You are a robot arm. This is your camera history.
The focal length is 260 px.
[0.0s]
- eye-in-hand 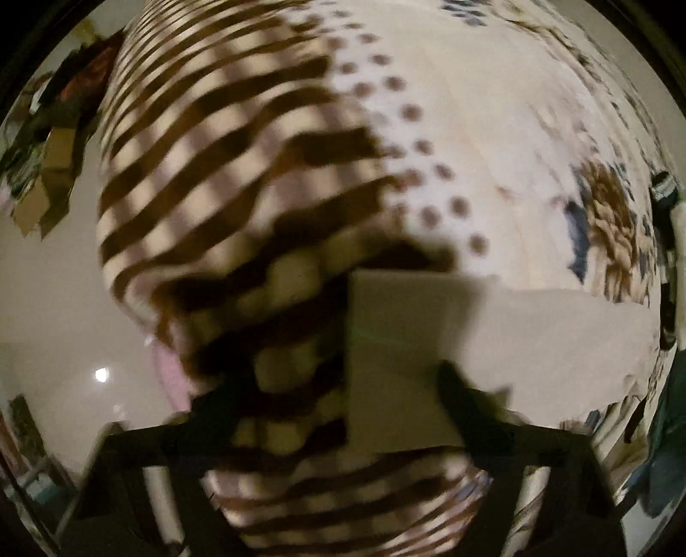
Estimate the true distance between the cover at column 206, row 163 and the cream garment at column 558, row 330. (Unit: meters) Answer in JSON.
{"answer_m": 0.182}
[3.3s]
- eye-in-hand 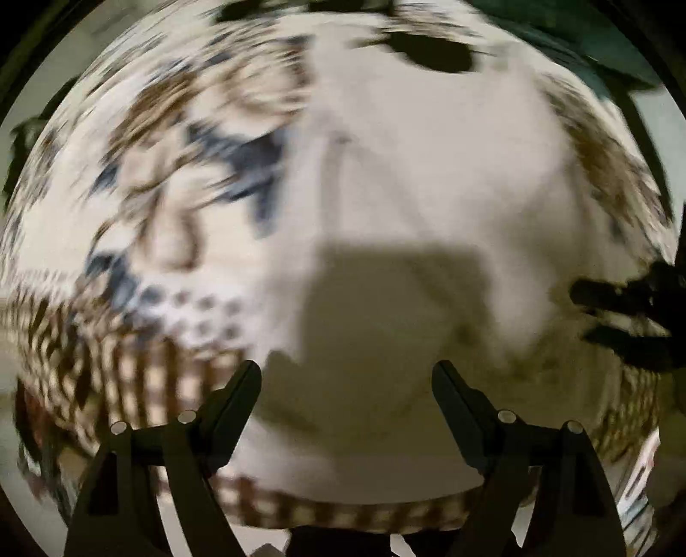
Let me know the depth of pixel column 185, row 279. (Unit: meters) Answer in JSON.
{"answer_m": 0.143}
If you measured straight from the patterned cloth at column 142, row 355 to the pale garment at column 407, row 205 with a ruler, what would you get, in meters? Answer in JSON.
{"answer_m": 0.199}
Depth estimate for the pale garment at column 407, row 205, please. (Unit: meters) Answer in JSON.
{"answer_m": 0.148}
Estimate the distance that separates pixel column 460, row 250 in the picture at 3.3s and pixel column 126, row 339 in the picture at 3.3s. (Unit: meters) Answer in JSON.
{"answer_m": 0.231}
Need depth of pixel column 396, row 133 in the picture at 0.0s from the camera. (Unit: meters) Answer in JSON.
{"answer_m": 0.093}
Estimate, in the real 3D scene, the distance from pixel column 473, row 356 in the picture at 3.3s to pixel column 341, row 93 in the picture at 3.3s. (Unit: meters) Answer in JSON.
{"answer_m": 0.206}
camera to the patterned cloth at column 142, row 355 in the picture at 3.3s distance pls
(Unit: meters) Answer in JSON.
{"answer_m": 0.136}
